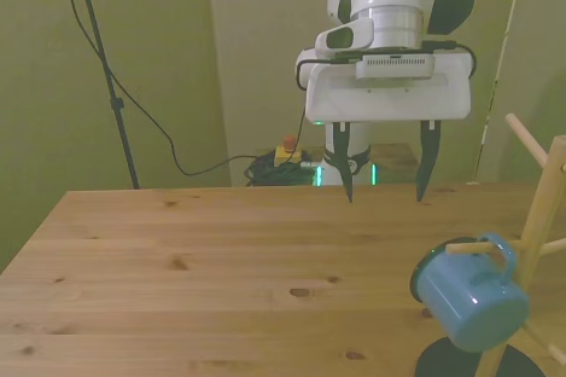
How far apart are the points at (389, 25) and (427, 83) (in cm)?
8.4
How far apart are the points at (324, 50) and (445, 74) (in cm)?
14.9
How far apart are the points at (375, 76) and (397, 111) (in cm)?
5.0
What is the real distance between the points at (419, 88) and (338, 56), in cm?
10.5
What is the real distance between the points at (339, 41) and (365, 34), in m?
0.03
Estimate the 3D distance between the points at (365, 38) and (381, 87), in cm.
6.1
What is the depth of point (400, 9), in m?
0.54
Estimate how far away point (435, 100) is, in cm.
57.6
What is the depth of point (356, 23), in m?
0.56
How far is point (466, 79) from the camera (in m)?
0.57
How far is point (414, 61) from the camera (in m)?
0.57
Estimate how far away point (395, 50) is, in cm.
55.8
